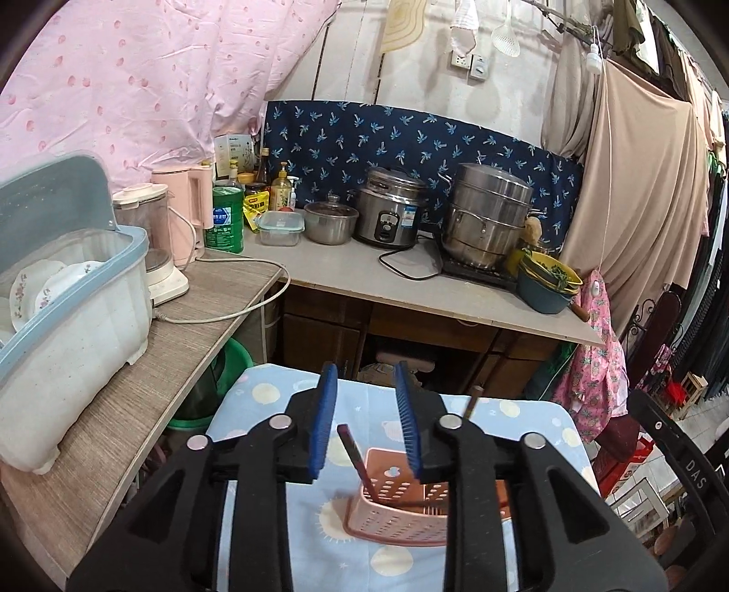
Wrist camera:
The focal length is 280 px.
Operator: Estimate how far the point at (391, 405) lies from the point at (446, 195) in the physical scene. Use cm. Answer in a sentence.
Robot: The vector from the point at (446, 195) to the point at (391, 405) has a length of 93.7 cm.
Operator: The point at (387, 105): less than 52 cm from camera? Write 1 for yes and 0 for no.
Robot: 0
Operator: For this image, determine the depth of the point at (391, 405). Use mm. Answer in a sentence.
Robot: The point at (391, 405) sits 450 mm from the camera.
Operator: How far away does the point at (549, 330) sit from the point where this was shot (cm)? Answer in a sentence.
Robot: The point at (549, 330) is at a depth of 71.0 cm.
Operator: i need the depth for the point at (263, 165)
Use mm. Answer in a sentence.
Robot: The depth of the point at (263, 165) is 973 mm.
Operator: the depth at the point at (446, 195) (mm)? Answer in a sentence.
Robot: The z-distance from the camera to the point at (446, 195) is 1097 mm.
